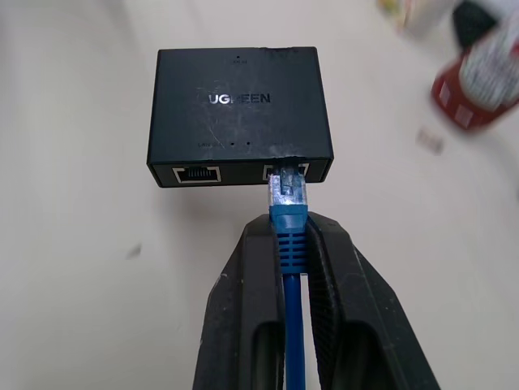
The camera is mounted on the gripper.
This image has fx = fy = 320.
camera range to the small black box: 10 centimetres
the small black box grasp width: 6 centimetres
